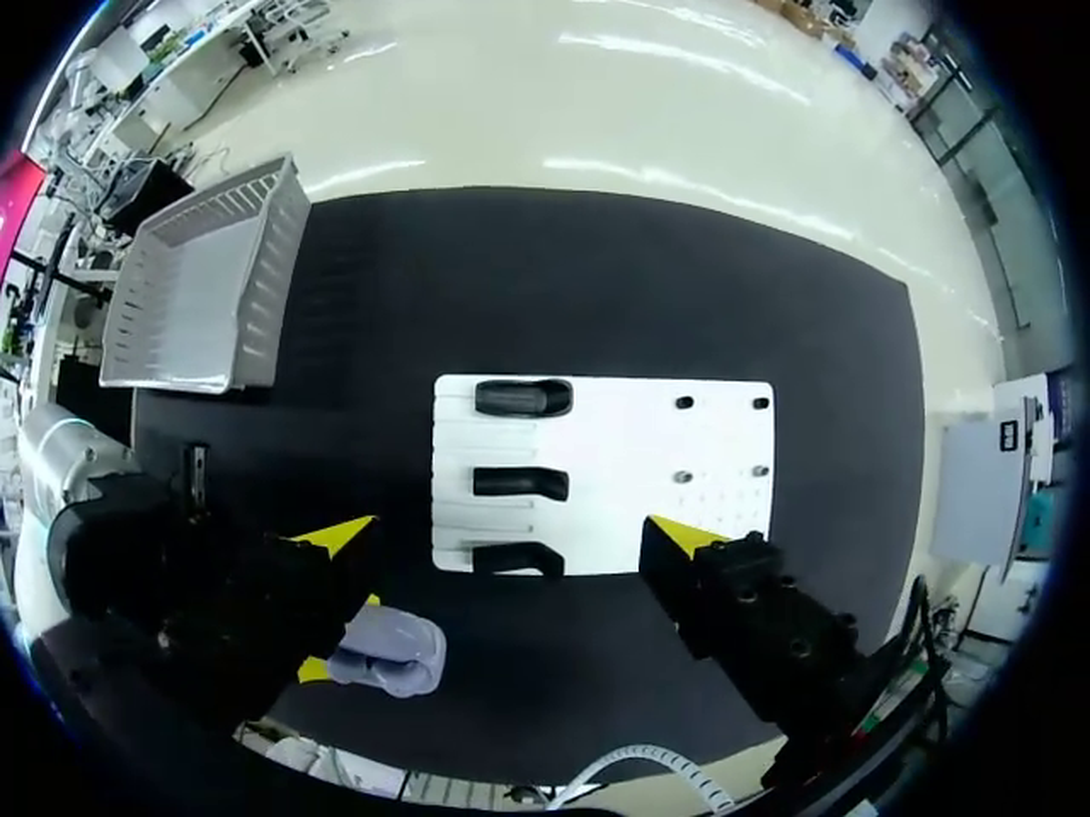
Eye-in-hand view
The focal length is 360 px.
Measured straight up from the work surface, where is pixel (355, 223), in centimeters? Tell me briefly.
Its height is 0.0 centimetres.

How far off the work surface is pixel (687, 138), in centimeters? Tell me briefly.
Its height is 1.9 centimetres.

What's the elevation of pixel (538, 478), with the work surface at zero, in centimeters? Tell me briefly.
Its height is 2.5 centimetres.

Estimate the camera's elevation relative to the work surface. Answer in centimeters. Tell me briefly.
It's 27.5 centimetres up.

